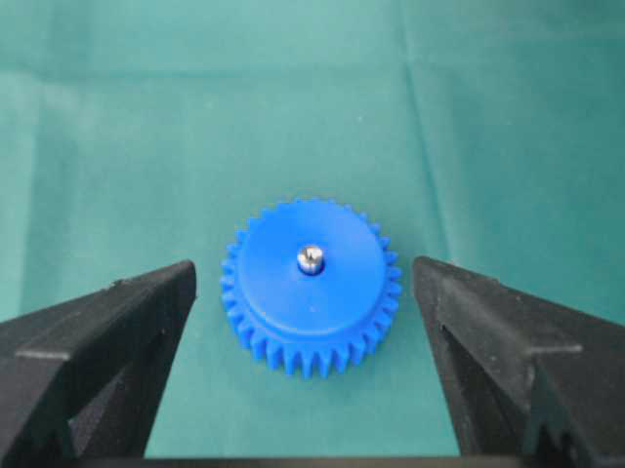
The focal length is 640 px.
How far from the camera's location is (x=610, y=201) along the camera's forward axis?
14.65 inches

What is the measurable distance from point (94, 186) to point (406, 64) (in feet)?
0.69

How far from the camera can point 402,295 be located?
0.35 metres

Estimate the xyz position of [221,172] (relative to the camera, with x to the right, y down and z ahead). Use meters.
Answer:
(-0.052, -0.043, 0.379)

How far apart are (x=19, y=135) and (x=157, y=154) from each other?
8.8cm

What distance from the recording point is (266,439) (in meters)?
0.32

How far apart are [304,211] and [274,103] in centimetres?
10.6

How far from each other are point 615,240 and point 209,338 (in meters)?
0.23

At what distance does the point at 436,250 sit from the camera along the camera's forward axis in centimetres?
35.8

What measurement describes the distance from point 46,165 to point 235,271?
5.90 inches

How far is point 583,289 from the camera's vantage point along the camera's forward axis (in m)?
0.35

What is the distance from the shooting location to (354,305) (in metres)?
0.30

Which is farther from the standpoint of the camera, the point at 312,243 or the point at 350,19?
the point at 350,19

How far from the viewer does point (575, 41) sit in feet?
1.39

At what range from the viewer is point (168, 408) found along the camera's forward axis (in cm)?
32.1

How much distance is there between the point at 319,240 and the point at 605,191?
182 millimetres

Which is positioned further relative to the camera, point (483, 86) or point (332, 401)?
point (483, 86)

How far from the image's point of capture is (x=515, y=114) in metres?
0.40

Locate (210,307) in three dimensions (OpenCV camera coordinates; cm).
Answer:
(-5.3, 3.5, 34.4)

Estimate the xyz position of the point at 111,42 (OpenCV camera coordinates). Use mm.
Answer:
(-130, -134, 421)

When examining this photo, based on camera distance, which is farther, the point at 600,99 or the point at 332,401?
the point at 600,99
